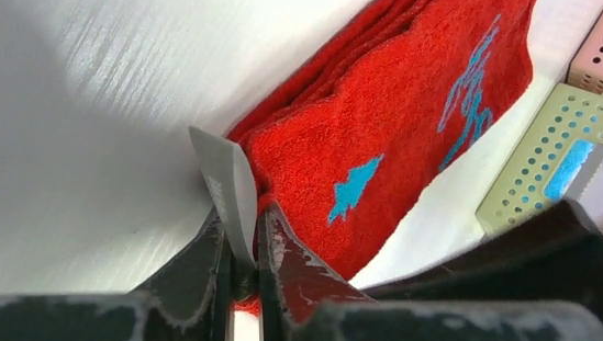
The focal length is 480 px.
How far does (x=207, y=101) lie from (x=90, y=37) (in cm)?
4.0

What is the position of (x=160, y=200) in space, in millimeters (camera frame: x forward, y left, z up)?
(129, 39, -8)

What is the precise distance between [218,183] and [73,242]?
3.9 centimetres

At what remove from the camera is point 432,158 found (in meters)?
0.271

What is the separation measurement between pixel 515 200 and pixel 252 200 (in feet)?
1.726

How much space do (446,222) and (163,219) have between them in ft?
1.306

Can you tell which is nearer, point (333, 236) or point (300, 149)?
point (300, 149)

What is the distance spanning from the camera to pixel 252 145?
13.8cm

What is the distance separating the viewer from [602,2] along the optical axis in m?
0.578

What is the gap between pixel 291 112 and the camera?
0.483ft

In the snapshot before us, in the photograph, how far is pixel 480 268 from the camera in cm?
23.0

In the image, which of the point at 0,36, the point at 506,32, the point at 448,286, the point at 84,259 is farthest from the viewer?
the point at 506,32

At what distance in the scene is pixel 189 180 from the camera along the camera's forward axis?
0.440 ft

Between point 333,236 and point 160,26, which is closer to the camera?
point 160,26

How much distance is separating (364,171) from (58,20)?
0.476ft

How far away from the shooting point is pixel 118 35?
0.303 ft

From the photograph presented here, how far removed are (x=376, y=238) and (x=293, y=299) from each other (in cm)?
18.5

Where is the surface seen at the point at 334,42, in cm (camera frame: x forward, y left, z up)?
(15.7, -1.0, 4.2)

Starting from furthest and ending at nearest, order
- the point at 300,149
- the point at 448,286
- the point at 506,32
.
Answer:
the point at 506,32
the point at 448,286
the point at 300,149

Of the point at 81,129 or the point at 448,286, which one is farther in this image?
the point at 448,286

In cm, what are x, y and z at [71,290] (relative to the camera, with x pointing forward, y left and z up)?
(11.8, 5.9, -3.1)

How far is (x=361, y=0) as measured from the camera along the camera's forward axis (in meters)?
0.160

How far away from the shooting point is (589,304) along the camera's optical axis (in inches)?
8.33
